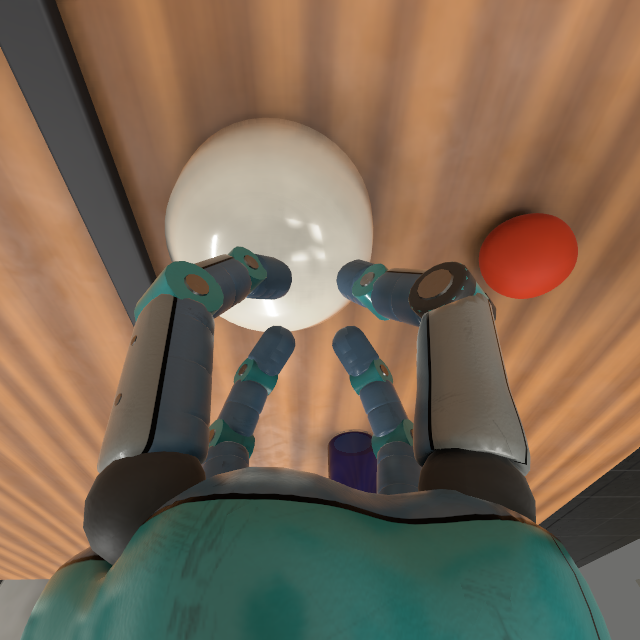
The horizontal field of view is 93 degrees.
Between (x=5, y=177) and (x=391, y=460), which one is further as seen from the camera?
(x=5, y=177)

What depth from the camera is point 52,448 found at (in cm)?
39.4

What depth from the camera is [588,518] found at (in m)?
2.908

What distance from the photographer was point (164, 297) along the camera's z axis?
62 millimetres

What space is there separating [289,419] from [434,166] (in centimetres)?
29.5

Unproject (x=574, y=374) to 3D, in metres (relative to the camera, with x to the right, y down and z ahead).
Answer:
(0.266, 0.057, 0.314)

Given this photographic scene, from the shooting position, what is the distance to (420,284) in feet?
0.239

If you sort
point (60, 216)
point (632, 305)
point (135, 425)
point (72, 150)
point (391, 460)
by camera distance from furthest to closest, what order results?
1. point (632, 305)
2. point (60, 216)
3. point (72, 150)
4. point (391, 460)
5. point (135, 425)

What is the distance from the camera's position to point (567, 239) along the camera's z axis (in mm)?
179

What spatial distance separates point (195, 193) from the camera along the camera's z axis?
0.492 ft

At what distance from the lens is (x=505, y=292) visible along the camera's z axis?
0.200 meters

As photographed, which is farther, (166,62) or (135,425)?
(166,62)

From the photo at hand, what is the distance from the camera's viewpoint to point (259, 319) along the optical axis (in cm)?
19.1

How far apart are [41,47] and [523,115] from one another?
0.831 ft

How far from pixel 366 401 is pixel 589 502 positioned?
150.67 inches

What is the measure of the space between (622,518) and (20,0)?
463.8cm

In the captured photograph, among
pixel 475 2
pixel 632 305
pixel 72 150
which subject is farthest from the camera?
pixel 632 305

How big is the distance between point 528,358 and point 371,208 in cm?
22.6

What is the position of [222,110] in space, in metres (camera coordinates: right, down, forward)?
(-0.055, -0.119, 0.170)

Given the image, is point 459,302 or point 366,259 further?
point 366,259

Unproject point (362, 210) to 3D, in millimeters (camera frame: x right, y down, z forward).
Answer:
(24, -61, 167)

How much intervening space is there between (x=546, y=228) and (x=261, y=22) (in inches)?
7.57

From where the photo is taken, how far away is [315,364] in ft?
0.985
